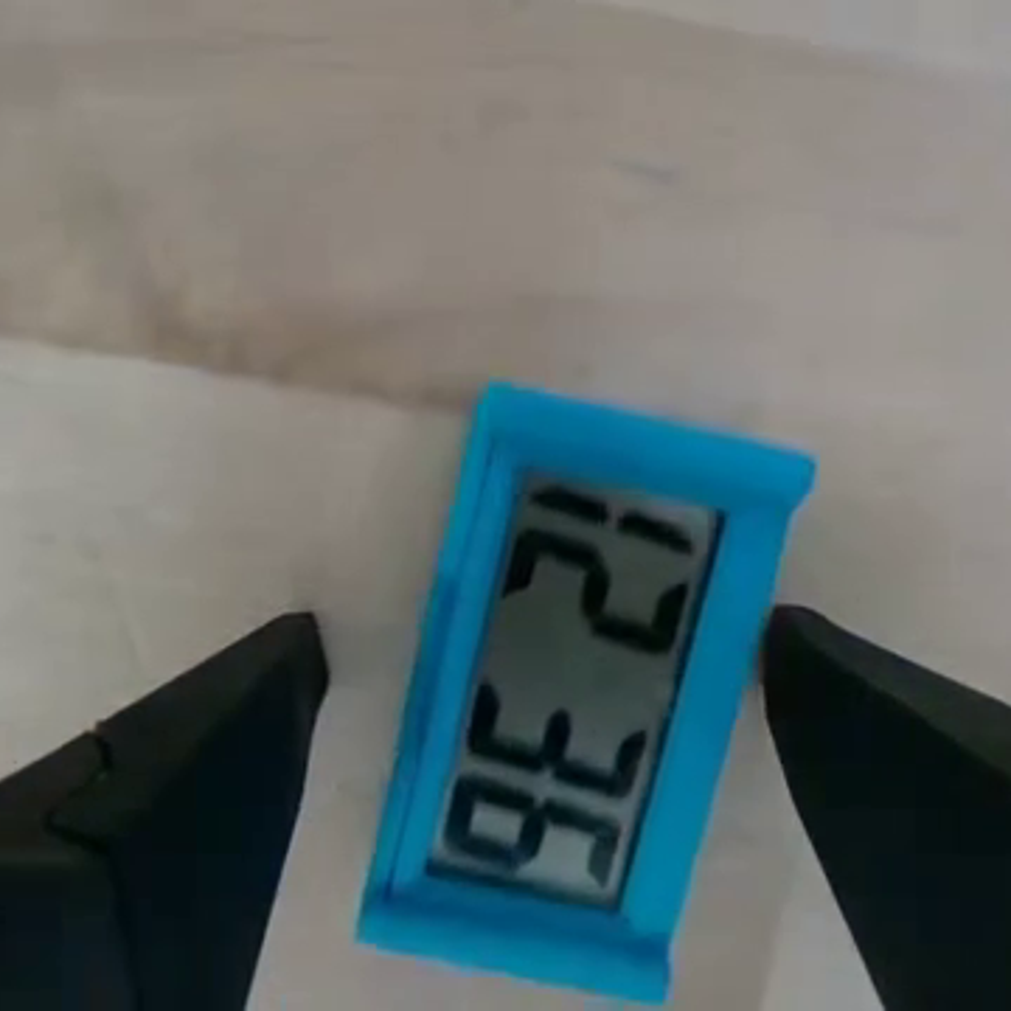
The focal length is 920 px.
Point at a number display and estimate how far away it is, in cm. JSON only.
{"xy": [593, 689], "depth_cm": 9.5}
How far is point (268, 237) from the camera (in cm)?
10.0
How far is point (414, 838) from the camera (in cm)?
9.5
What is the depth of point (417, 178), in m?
0.099
